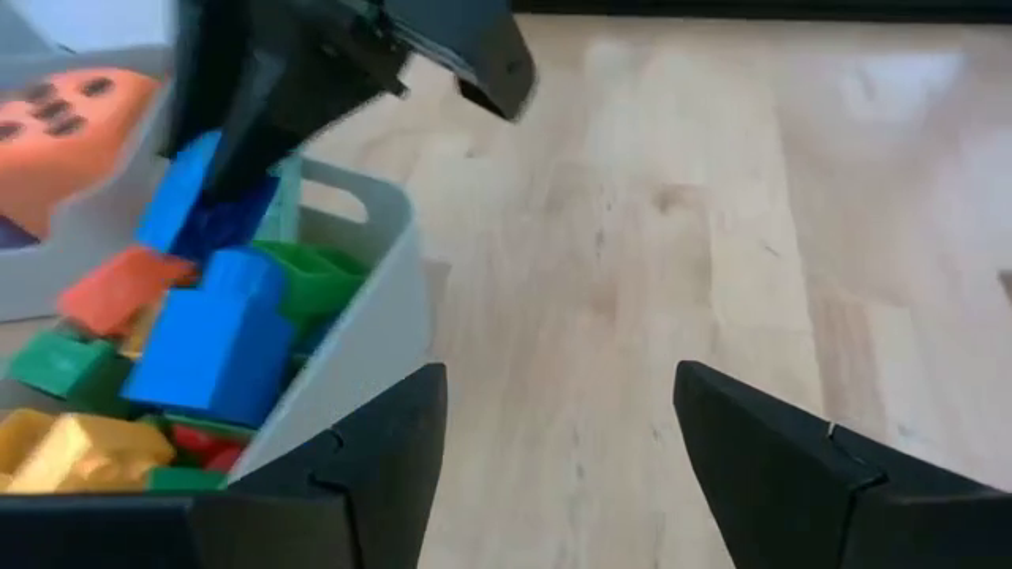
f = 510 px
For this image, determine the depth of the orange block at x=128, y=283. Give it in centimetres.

Approximately 20.7 centimetres.

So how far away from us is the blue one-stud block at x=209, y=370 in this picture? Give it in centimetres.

Approximately 16.0 centimetres.

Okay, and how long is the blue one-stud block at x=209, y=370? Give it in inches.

I'd say 2.3 inches.

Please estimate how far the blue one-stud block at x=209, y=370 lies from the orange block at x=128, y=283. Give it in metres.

~0.082 metres

